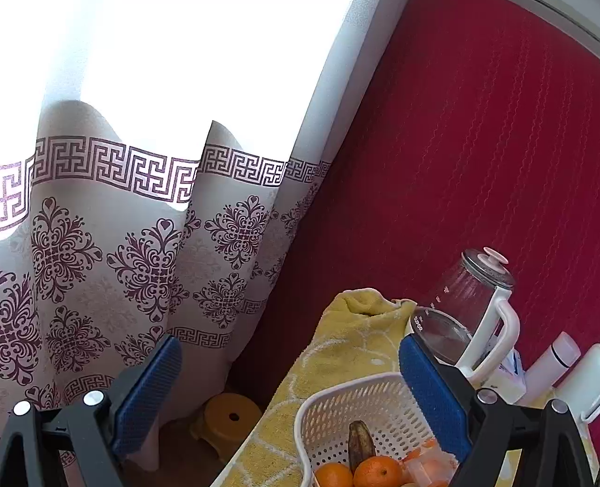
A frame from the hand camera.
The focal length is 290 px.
> Which one's further back, pixel (253,476) or pixel (394,177)?
A. pixel (394,177) B. pixel (253,476)
A
> between pixel (435,242) and pixel (474,346) which is further from camera
A. pixel (474,346) B. pixel (435,242)
B
> Using depth, how far is pixel (253,476) from pixel (394,177)?
A. 0.40 m B. 0.84 m
B
> Which has more distance from the camera: pixel (87,319) or pixel (513,223)?
A. pixel (513,223) B. pixel (87,319)
A
